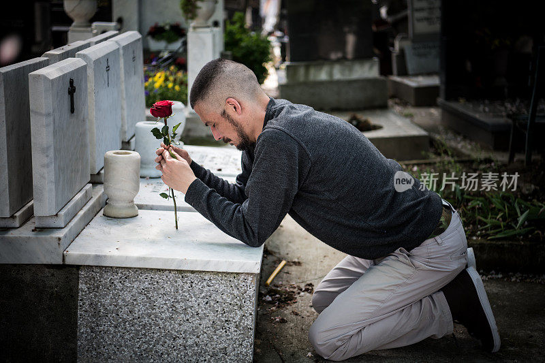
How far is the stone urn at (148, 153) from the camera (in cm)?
376.4
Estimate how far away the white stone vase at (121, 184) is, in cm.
300.4
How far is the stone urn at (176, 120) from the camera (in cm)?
403.1
